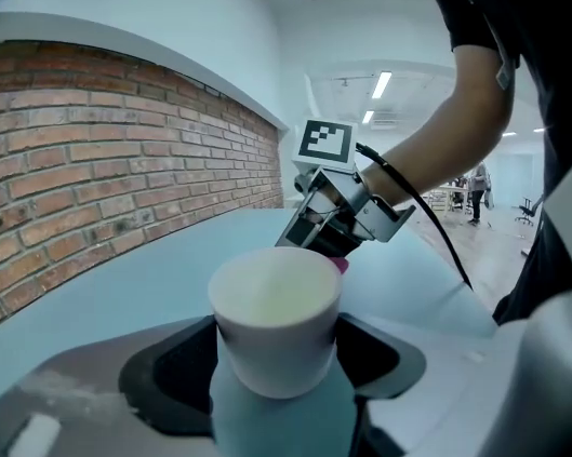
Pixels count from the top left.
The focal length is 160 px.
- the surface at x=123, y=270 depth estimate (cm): 27.1
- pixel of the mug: x=276, y=319
